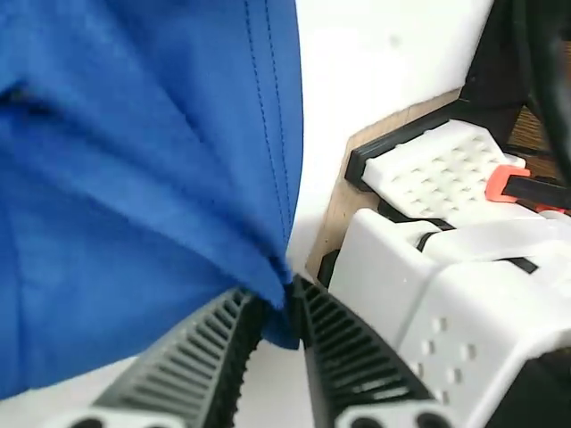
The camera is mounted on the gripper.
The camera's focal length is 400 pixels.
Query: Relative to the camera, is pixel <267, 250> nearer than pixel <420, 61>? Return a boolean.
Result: true
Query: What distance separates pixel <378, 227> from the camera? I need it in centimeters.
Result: approx. 14.4 centimeters
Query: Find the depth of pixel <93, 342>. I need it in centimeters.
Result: approx. 15.6 centimeters
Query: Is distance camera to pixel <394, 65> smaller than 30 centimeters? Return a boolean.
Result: true
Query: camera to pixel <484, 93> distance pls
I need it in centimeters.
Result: approx. 17.8 centimeters
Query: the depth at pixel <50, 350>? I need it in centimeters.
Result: approx. 15.1 centimeters
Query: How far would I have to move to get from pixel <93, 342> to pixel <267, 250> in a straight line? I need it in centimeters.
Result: approx. 7.9 centimeters
